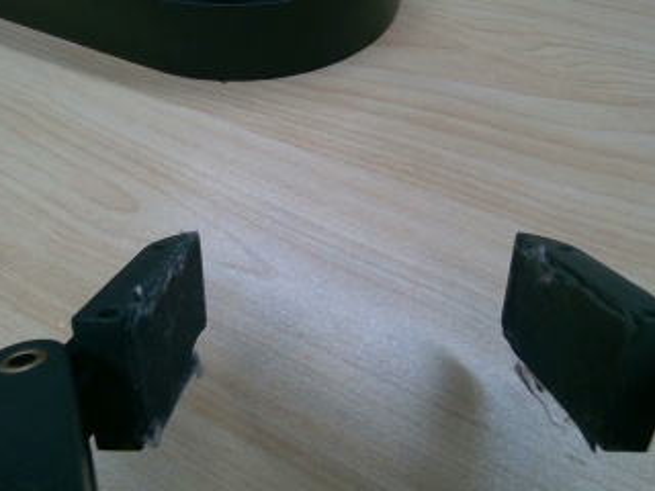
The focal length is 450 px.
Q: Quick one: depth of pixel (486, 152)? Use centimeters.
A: 15.8 cm.
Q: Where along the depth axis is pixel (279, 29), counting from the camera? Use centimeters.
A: Estimated at 16.1 cm.
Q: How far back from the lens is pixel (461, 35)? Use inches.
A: Estimated at 7.9 in.
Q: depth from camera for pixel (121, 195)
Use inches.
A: Depth: 5.6 in.
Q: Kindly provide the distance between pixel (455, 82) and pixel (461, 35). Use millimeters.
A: About 36 mm, straight-line.
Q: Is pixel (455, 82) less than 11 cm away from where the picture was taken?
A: no
